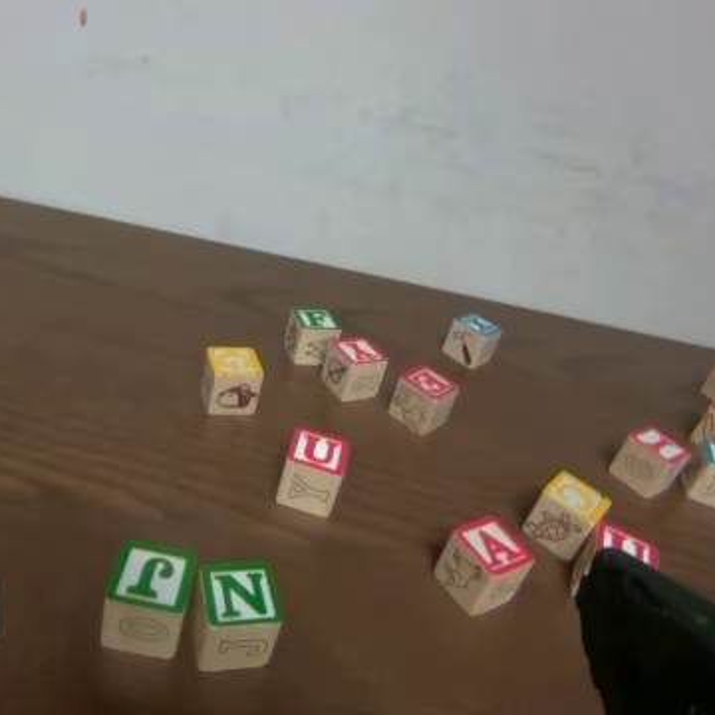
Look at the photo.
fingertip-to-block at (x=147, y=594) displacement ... 50 mm left, 115 mm down, 108 mm forward
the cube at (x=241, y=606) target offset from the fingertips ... 15 mm left, 122 mm down, 109 mm forward
